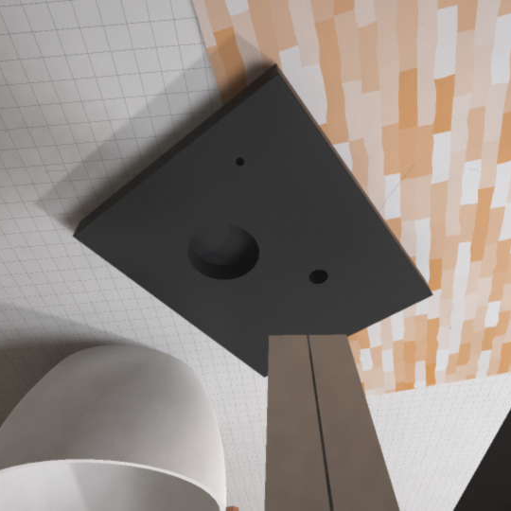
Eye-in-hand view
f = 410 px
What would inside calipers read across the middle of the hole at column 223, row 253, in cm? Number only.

4

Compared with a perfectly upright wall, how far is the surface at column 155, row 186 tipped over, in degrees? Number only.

90

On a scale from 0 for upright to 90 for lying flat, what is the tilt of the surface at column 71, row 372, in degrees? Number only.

17

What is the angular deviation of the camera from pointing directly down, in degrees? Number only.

39

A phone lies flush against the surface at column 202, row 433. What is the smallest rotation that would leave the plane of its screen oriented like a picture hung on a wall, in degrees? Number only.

7

